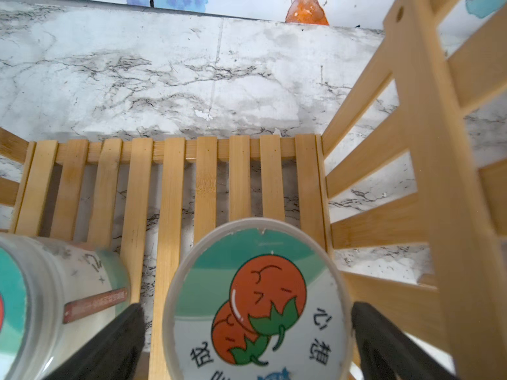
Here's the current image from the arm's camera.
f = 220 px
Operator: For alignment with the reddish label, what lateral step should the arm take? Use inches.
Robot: Left: 3.6 inches
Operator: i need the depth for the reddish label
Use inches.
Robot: 4.8 inches
